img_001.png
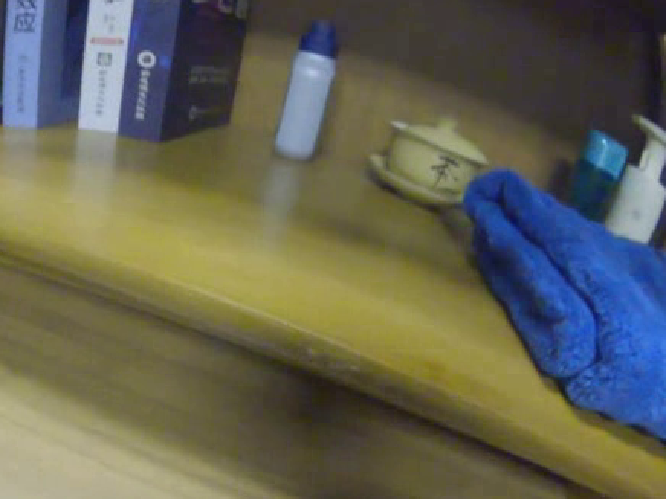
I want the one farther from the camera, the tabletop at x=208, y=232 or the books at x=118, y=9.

That would be the books.

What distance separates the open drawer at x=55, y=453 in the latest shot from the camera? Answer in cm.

Around 19.8 centimeters.

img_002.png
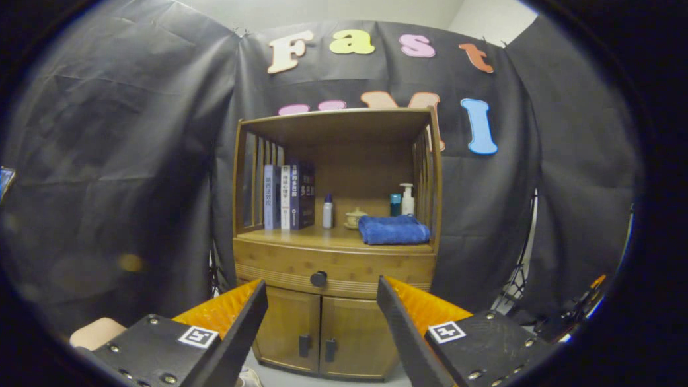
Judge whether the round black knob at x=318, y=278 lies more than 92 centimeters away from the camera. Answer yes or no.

No

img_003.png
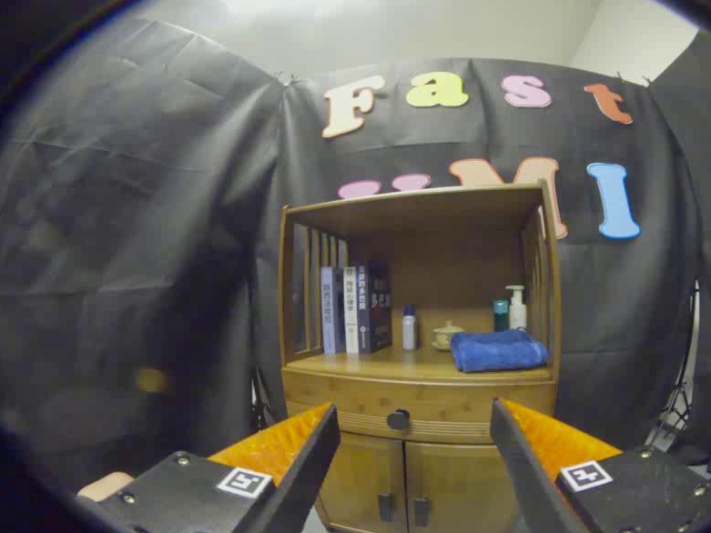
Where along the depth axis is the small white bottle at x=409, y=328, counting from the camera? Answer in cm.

The camera is 75.9 centimeters from the small white bottle at x=409, y=328.

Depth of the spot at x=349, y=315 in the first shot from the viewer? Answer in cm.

Roughly 18.7 centimeters from the viewpoint.

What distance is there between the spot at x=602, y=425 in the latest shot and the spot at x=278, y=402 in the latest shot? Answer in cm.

Around 113.1 centimeters, point to point.

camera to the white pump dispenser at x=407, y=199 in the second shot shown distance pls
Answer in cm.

It's roughly 73.9 centimeters from the lens.

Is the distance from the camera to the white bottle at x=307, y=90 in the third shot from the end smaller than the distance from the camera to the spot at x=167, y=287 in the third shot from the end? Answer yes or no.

No

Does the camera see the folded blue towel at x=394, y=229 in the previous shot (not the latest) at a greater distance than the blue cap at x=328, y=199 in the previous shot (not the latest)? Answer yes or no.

No

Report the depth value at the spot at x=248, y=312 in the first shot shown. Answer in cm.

The camera is 16.7 centimeters from the spot at x=248, y=312 in the first shot shown.

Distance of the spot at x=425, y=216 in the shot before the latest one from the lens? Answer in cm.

The spot at x=425, y=216 in the shot before the latest one sits about 59.8 centimeters away.

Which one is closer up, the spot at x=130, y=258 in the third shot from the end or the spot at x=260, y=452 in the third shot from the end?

The spot at x=130, y=258 in the third shot from the end is nearer the lens.

